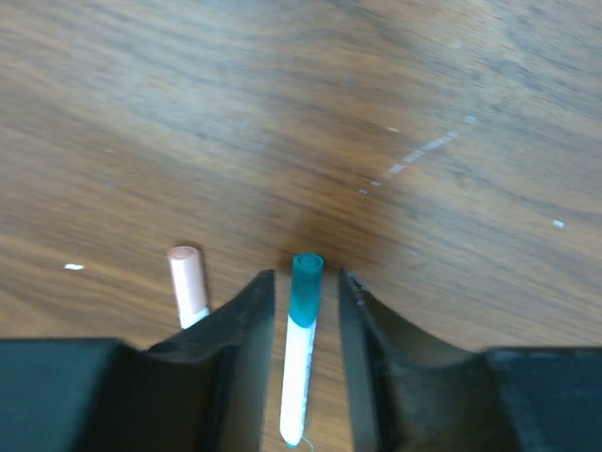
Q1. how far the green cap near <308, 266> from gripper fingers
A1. Around 5 mm to the green cap near <308, 266>.

